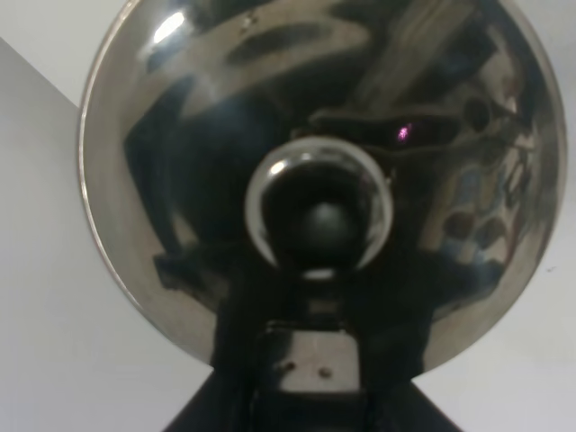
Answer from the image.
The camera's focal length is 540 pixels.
1. Which is the far one, point <184, 383> or point <559, 327>?
point <184, 383>
2. Find the depth of point <85, 350>. I need it in meters.
0.315
3. What's the distance to point <75, 267> from the camera position? I need it in meters.
0.323
